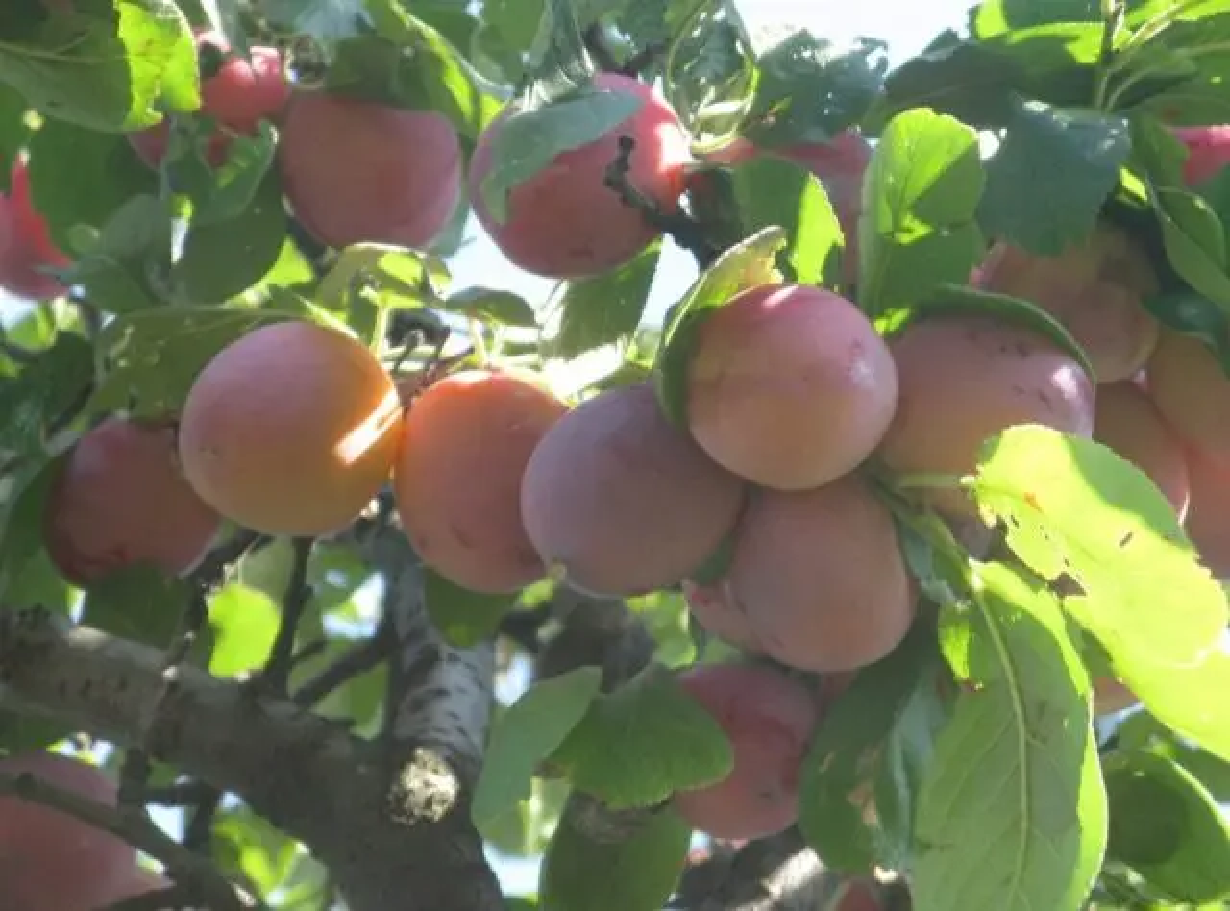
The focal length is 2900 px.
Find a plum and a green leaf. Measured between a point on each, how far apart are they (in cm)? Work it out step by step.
Plum: pixel (625, 496), depth ≈ 55.8 cm
Green leaf: pixel (869, 756), depth ≈ 59.3 cm
Difference in the image plane ≈ 7.3 cm
Depth difference = 59.3 - 55.8 = 3.5 cm
Straight-line distance = √(difference in the image plane² + depth difference²) = √(7.3² + 3.5²) = 8.1 cm
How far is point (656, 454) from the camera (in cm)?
56.1
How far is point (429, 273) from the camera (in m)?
0.66
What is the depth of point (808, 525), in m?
0.55
